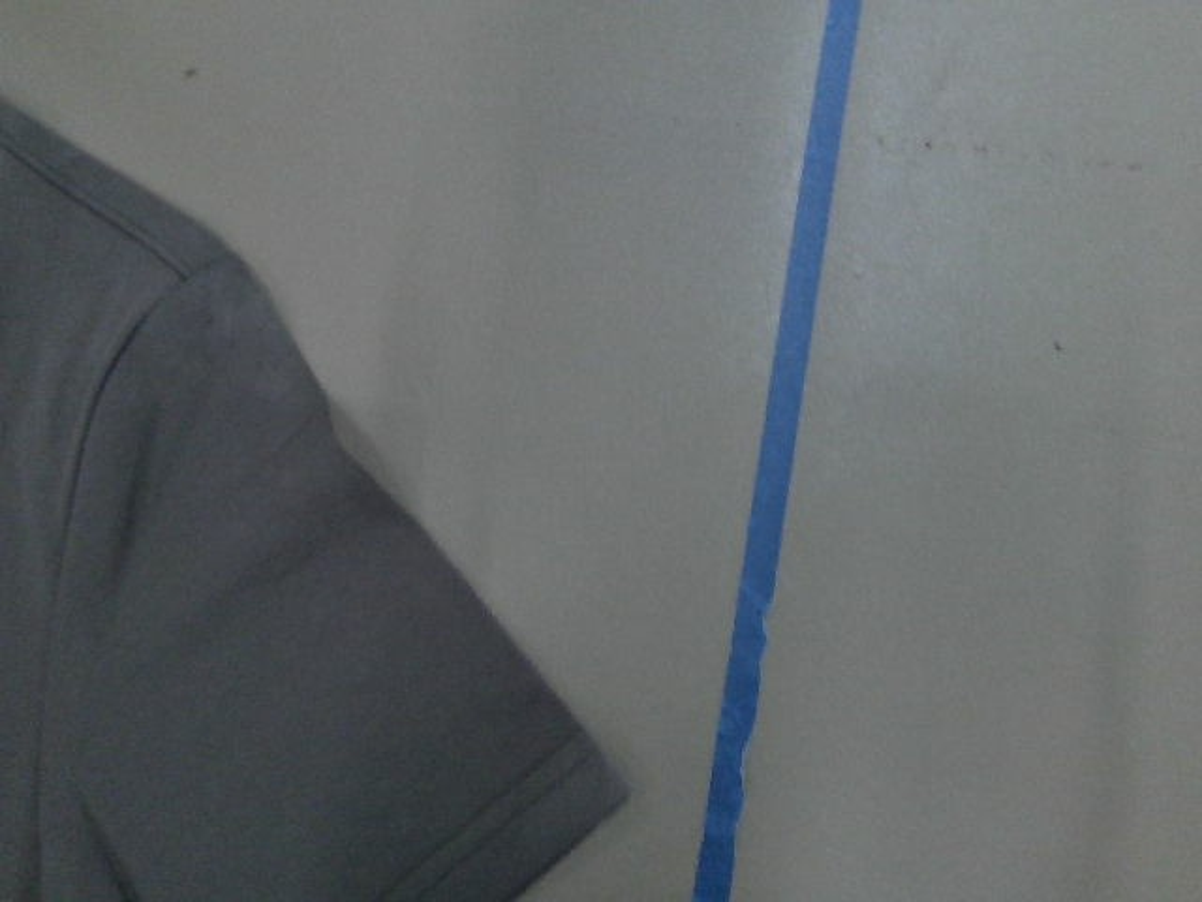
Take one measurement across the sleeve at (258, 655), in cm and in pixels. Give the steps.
Real size ≈ 12.7 cm
Edge pixels: (79, 787), (424, 534)
Size in the image = √((424 - 79)² + (787 - 534)²) = 428 px
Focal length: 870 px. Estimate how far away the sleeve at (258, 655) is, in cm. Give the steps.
Depth = focal length × real size / size in the image = 870 × 12.7 / 428 = 25.8 cm
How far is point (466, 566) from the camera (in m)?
0.26
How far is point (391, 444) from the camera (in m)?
0.27
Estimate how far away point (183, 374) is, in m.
0.28
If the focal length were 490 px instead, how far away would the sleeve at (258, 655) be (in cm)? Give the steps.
Depth = focal length × real size / size in the image = 490 × 12.7 / 428 = 14.5 cm
